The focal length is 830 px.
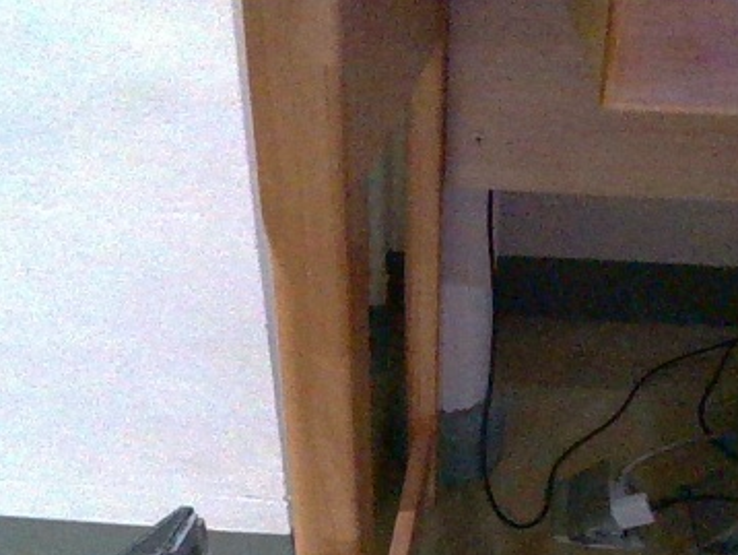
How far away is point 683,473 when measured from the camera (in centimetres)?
106.0

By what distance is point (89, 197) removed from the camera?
2.244 feet

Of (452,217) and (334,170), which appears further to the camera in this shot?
(452,217)

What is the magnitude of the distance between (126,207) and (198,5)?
170mm

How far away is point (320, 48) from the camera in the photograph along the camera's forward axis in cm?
31.2

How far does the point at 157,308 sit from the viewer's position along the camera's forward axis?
719mm

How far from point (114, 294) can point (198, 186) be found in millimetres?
130

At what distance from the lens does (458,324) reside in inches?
36.54

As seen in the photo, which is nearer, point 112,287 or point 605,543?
point 112,287

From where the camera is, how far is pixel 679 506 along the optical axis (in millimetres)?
1015

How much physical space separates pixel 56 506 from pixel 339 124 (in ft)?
2.158

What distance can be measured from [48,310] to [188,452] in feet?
0.580

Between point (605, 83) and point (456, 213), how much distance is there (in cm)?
57.4

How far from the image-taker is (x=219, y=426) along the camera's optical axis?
76.5 centimetres

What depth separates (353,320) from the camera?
0.380 metres

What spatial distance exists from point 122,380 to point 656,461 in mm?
718

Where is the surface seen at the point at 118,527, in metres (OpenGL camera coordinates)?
(-0.253, -0.253, -0.839)

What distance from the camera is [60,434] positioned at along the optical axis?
0.797 meters

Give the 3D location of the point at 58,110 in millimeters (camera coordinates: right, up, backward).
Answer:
(-229, 122, -657)

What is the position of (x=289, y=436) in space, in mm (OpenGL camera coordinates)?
(-39, -79, -407)

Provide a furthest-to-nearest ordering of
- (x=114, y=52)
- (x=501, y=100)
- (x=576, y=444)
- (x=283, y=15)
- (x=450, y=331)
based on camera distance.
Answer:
1. (x=576, y=444)
2. (x=450, y=331)
3. (x=501, y=100)
4. (x=114, y=52)
5. (x=283, y=15)

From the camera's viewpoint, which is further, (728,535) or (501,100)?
(728,535)

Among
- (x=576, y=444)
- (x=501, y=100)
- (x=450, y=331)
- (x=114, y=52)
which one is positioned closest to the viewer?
(x=114, y=52)
